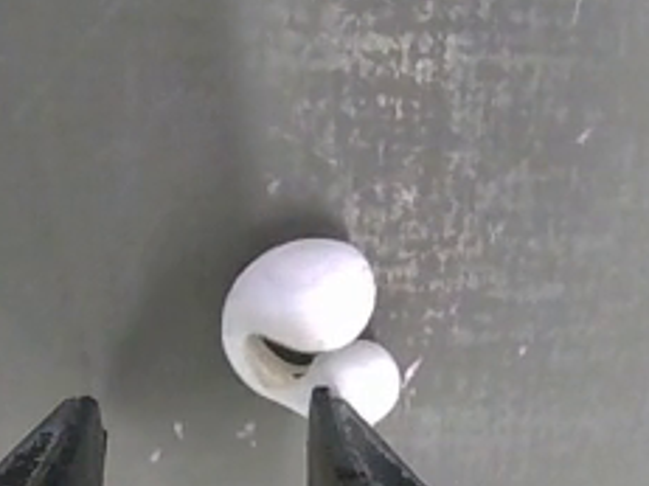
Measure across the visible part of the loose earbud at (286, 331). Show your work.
Physical size ≈ 1.9 cm
Edges: (223, 331), (363, 331)
Size in pixels = 363 - 223 = 140 px
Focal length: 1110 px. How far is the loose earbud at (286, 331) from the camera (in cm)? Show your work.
Distance = focal length · physical size / size in pixels = 1110 · 1.9 / 140 = 15.1 cm
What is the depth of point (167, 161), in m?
0.14
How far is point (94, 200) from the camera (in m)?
0.15
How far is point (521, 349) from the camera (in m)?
0.16
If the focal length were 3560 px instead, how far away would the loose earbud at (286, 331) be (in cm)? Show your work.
Distance = focal length · physical size / size in pixels = 3560 · 1.9 / 140 = 48.3 cm
